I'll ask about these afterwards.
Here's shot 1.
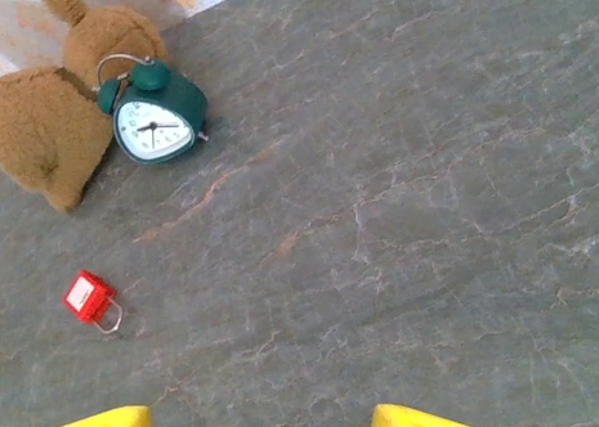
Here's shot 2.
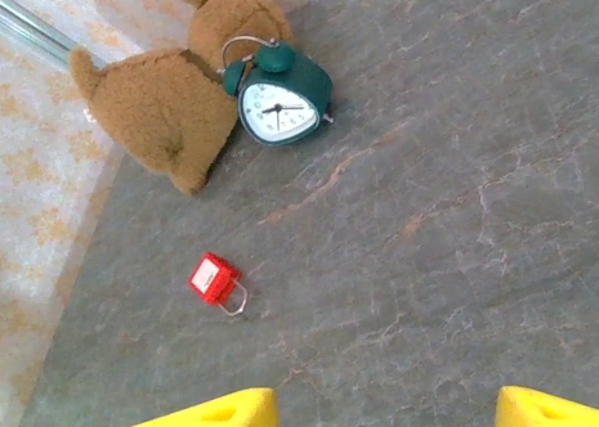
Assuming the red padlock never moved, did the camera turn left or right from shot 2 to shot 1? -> right
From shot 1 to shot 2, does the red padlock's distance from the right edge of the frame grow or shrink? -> shrink
